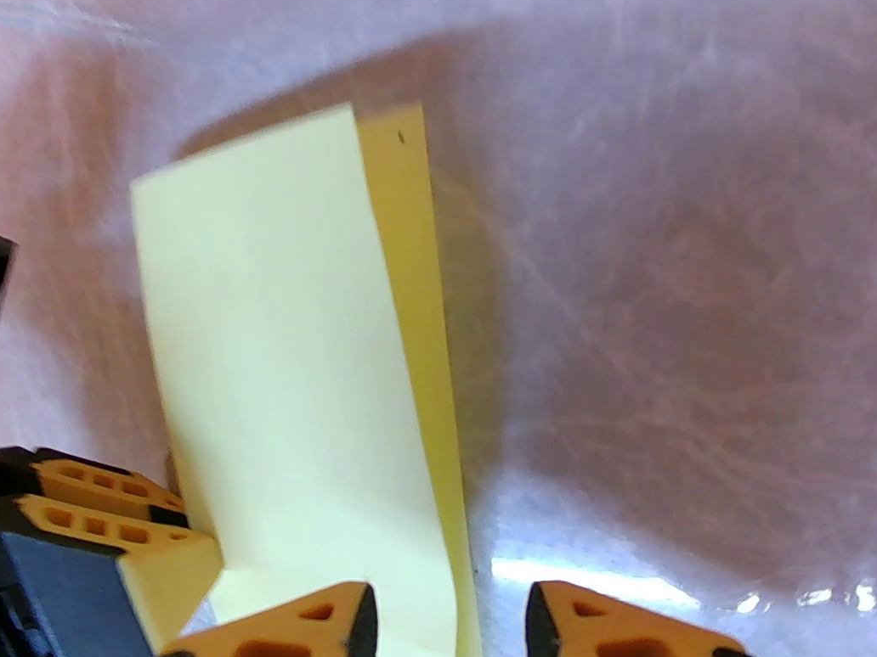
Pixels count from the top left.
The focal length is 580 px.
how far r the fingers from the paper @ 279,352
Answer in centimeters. About 7.1 centimeters from the paper @ 279,352.
